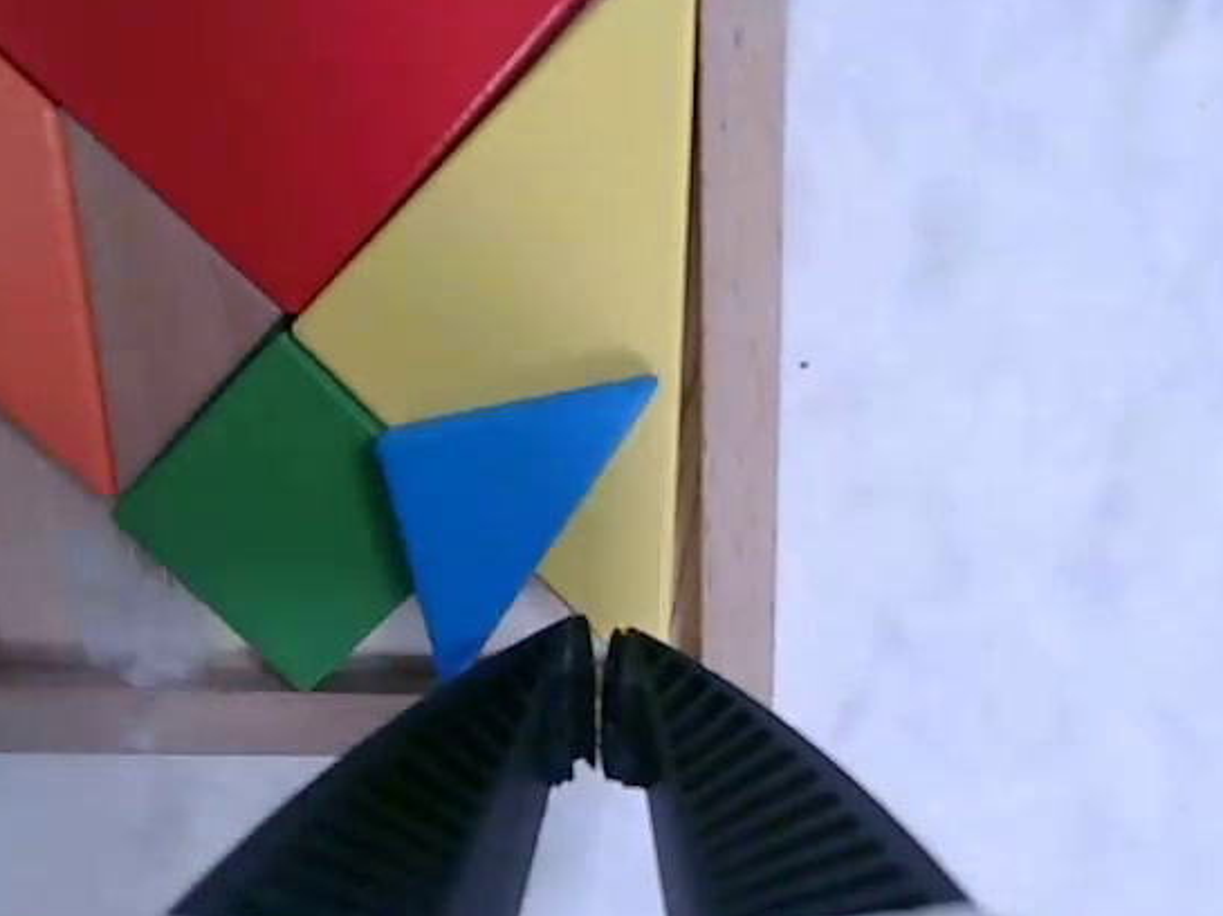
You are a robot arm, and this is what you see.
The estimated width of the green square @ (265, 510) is 33 millimetres.
